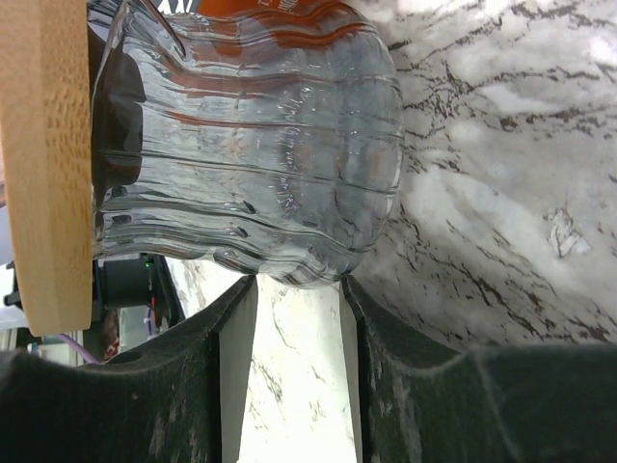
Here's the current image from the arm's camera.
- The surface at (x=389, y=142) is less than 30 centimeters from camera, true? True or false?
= true
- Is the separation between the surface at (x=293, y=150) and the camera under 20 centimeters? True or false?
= true
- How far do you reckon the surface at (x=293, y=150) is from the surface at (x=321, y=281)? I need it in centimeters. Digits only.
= 5.3
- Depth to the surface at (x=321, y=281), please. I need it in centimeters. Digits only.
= 14.5
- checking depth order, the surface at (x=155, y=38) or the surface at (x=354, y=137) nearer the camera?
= surface at (x=155, y=38)
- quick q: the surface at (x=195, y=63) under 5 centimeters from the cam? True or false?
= false
